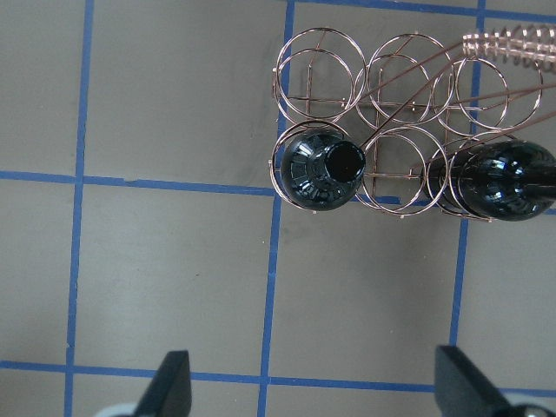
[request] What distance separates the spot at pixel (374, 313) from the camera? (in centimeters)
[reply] 50.6 cm, roughly.
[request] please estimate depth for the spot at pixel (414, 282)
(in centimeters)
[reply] Estimated at 50.5 cm.
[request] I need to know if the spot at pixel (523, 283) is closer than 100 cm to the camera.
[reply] yes
